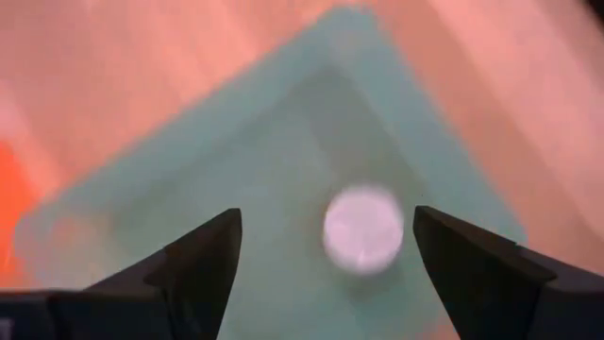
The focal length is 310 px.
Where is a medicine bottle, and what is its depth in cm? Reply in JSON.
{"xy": [363, 229], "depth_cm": 17.4}
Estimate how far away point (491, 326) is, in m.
0.07
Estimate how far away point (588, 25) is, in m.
0.24
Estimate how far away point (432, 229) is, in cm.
9.3
